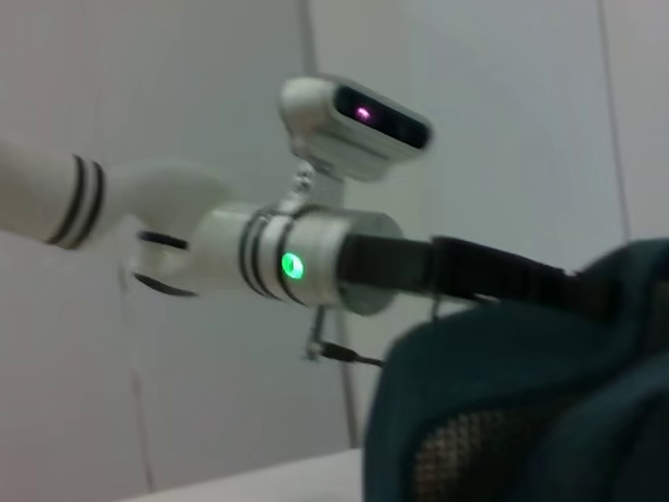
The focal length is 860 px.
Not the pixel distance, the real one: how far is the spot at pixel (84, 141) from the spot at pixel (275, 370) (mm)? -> Roughly 501 millimetres.
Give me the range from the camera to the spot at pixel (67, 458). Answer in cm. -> Roughly 144 centimetres.
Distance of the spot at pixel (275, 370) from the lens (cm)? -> Roughly 152 centimetres.
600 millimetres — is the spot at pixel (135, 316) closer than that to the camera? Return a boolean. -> False
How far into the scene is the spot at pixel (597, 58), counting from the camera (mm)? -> Roughly 773 millimetres.
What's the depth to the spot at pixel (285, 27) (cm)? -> Roughly 142 centimetres.
